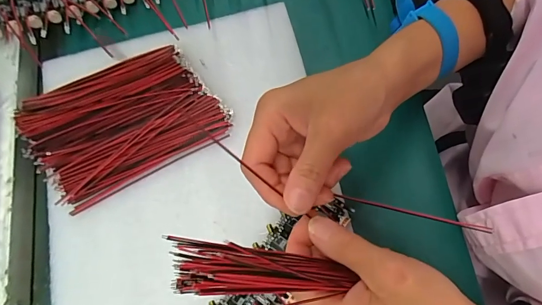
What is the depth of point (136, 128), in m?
0.270
